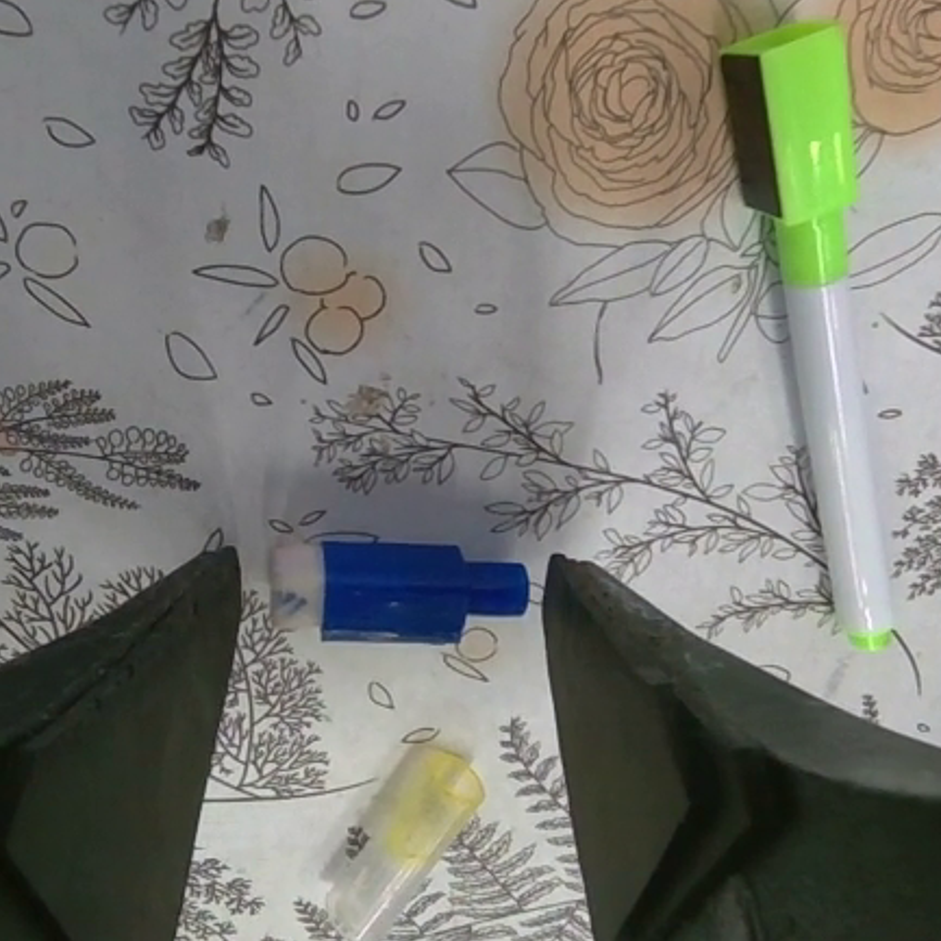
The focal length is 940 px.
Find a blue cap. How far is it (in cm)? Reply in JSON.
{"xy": [400, 590], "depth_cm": 14.7}
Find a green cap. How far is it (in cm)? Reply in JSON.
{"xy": [785, 68], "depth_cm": 11.8}
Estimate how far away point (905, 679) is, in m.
0.18
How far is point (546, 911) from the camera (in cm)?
19.5
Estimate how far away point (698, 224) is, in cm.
13.9
